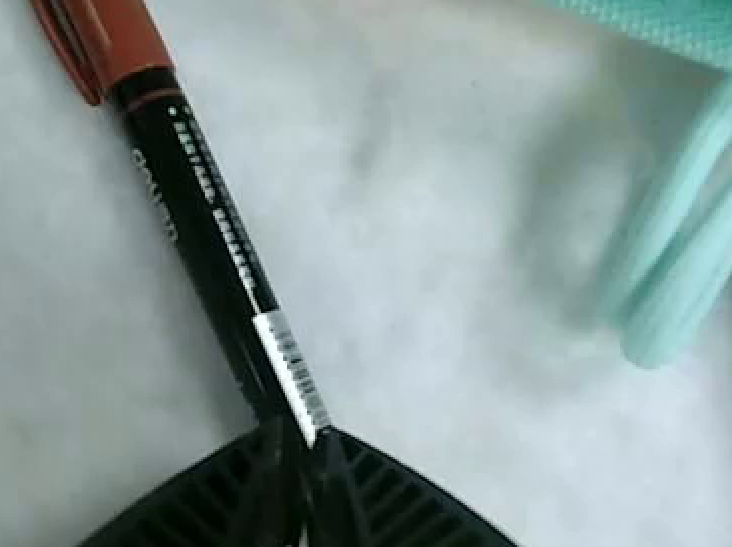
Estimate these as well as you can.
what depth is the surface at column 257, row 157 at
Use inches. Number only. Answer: 5.6
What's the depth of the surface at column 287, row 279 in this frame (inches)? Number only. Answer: 5.5
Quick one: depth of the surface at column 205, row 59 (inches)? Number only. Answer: 5.7
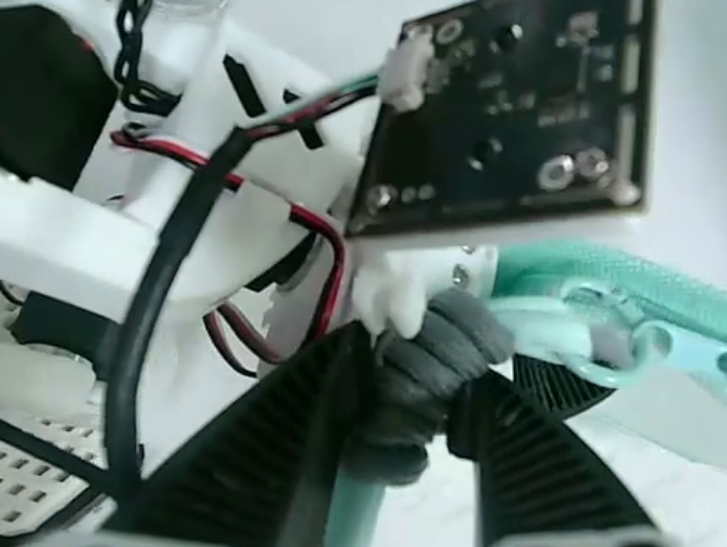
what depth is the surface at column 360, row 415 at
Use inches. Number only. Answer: 4.9
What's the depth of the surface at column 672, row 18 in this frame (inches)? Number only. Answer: 19.7
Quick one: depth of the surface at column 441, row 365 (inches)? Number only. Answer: 4.8
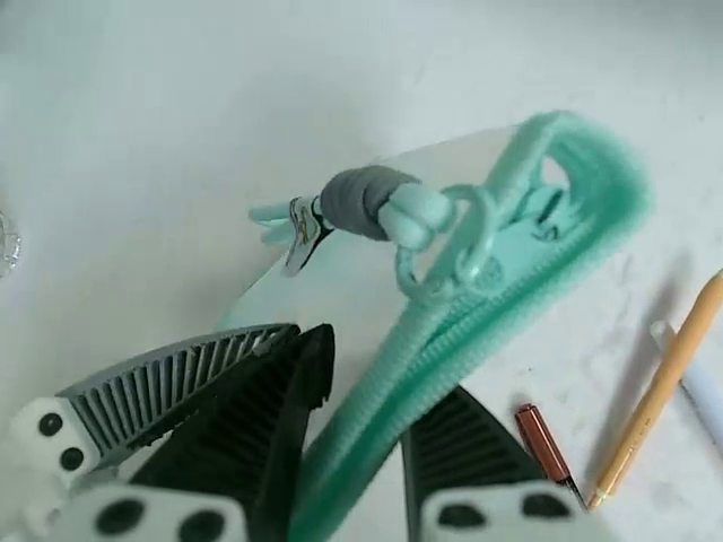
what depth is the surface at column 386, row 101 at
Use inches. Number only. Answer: 12.7
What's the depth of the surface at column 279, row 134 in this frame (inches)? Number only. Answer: 13.0
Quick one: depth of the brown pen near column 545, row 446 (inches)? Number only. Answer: 10.9
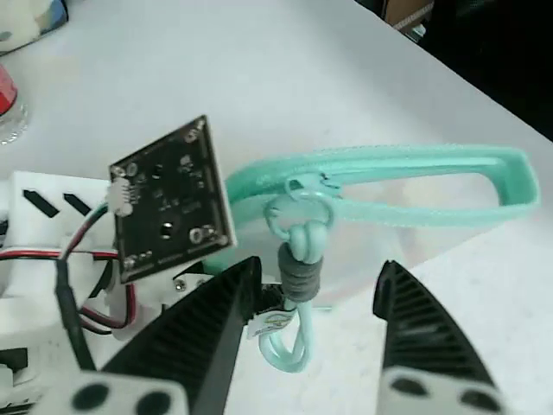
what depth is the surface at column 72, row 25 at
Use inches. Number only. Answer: 17.6
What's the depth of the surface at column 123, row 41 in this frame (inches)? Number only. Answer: 17.4
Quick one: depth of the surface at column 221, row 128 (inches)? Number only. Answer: 15.8
